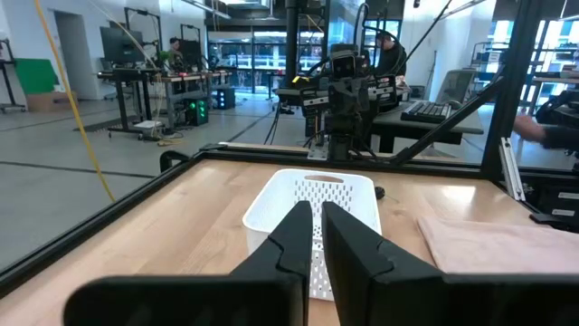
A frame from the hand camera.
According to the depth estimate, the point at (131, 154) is 334 centimeters from the camera.
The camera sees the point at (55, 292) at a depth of 32 centimeters.
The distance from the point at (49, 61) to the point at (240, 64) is 329 centimeters.
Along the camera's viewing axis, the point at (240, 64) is 492 centimeters out.
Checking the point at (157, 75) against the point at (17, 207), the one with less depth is the point at (17, 207).
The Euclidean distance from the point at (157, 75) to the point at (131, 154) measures 109 centimeters.
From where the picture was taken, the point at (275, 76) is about 487 centimeters away.
